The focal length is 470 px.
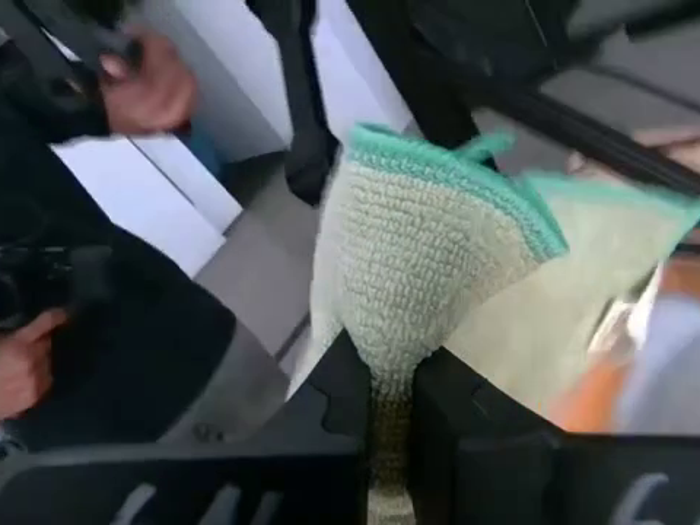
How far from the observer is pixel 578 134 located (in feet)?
1.09

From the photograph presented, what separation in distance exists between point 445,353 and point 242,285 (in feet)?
8.84

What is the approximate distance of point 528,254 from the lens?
0.10 meters

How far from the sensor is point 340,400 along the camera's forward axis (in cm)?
6.9

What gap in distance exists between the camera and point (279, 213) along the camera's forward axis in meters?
3.17

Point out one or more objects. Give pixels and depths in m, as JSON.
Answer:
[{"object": "teal hem", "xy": [448, 161], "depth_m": 0.089}, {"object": "pale green towel", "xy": [387, 382], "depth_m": 0.087}]

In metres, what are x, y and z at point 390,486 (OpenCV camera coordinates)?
(0.007, 0.041, 0.085)

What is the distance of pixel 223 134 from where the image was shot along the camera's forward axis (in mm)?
3759

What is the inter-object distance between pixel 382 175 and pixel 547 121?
0.30m

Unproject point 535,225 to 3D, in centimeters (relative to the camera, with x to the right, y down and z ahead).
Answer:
(3.8, -0.8, 9.7)

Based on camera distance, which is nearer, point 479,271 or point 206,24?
point 479,271

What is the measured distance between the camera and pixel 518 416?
6.4cm

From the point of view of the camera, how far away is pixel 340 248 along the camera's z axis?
0.09m

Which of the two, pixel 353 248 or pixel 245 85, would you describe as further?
pixel 245 85

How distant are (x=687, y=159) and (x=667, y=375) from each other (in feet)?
0.81

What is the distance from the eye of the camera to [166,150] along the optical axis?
3154 mm

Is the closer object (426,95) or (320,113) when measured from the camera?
(426,95)

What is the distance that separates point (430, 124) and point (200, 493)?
38.5 cm
